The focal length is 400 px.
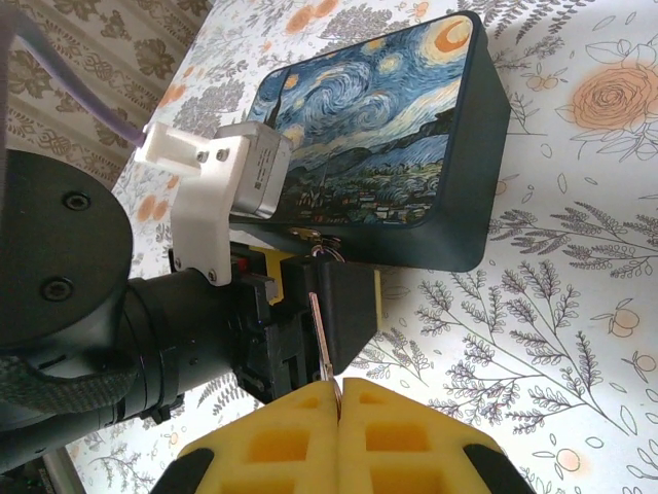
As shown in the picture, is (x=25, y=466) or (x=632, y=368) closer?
(x=632, y=368)

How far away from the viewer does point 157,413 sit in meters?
0.174

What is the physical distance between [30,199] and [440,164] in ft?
0.511

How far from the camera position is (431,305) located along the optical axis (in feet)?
0.801

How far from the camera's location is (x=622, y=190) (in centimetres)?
20.5

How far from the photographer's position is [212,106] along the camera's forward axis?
526 mm

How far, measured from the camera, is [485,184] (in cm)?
22.8

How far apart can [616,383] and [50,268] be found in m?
0.219

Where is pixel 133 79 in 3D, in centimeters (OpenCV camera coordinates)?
(-34.3, -28.7, 68.5)

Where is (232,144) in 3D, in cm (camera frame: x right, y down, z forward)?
(-4.4, -4.6, 18.0)

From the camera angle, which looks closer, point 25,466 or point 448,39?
point 448,39

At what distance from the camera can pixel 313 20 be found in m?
0.455

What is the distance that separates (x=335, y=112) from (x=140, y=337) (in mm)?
166

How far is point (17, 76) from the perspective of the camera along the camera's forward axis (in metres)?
0.579

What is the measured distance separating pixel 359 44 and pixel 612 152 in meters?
0.162

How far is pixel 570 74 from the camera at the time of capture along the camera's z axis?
0.247 metres

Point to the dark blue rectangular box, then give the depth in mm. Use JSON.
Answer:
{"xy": [380, 144], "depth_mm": 214}
